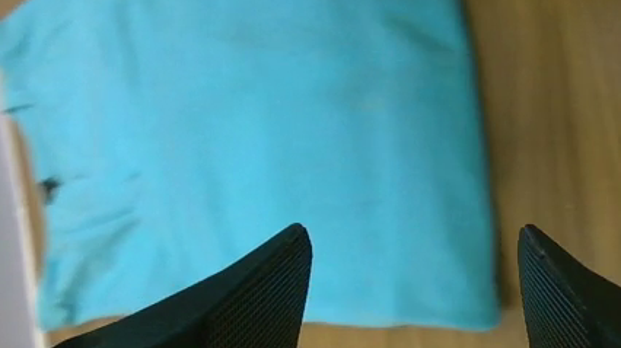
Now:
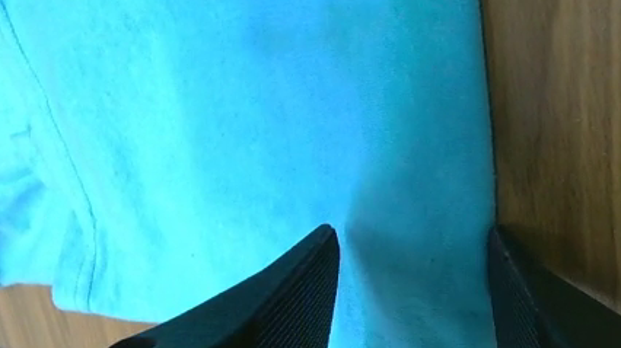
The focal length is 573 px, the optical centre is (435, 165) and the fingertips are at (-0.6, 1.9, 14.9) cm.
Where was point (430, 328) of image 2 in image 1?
[450, 277]
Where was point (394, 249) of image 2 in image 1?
[424, 227]
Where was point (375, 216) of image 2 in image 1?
[407, 208]
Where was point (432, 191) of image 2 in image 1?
[446, 189]
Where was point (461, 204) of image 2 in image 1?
[469, 192]
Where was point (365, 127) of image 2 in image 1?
[398, 150]
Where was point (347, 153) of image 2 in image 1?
[390, 166]
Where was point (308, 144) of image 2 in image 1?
[362, 164]
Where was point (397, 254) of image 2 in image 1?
[426, 230]
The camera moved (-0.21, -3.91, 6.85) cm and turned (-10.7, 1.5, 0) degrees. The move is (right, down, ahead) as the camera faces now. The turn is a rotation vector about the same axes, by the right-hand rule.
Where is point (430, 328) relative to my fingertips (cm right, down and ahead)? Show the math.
In image 1: (450, 277)
Lens distortion: small
With the camera's turn undone = (450, 277) rotated by (10.7, -1.5, 0) degrees = (435, 169)
Disparity in y = 169 - 328 = -159 px
Pixels from centre = 169 - 165 = 4 px
Depth = (focal length × move down - pixels from centre × move ahead) / disparity = (573 × (-3.91) - 4 × 6.85) / (-159) = (-2240.43 - 27.4) / (-159) = -2267.83 / (-159) = 14.3 cm
Right of the camera = (x - centre x) × depth / focal length = (430 - 435) × 14.3 / 573 = -0.1 cm
Down from the camera = (y - centre y) × depth / focal length = (328 - 165) × 14.3 / 573 = 4.1 cm
Offset = (right, down, depth) - fingertips = (-0.1, 4.1, 14.3) - (-0.6, 1.9, 14.9) = (0.5, 2.2, -0.6) cm
Between the fingers? yes
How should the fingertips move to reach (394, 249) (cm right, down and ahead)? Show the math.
In image 1: (424, 227)
Lens distortion: small
With the camera's turn undone = (424, 227) rotated by (10.7, -1.5, 0) degrees = (409, 120)
Disparity in y = 120 - 249 = -129 px
Pixels from centre = 120 - 165 = -45 px
Depth = (focal length × move down - pixels from centre × move ahead) / disparity = (573 × (-3.91) - (-45) × 6.85) / (-129) = (-2240.43 - (-308.25)) / (-129) = -1932.18 / (-129) = 15.0 cm
Right of the camera = (x - centre x) × depth / focal length = (394 - 435) × 15.0 / 573 = -1.1 cm
Down from the camera = (y - centre y) × depth / focal length = (249 - 165) × 15.0 / 573 = 2.2 cm
Offset = (right, down, depth) - fingertips = (-1.1, 2.2, 15.0) - (-0.6, 1.9, 14.9) = (-0.5, 0.3, 0.1) cm
Between the fingers? yes
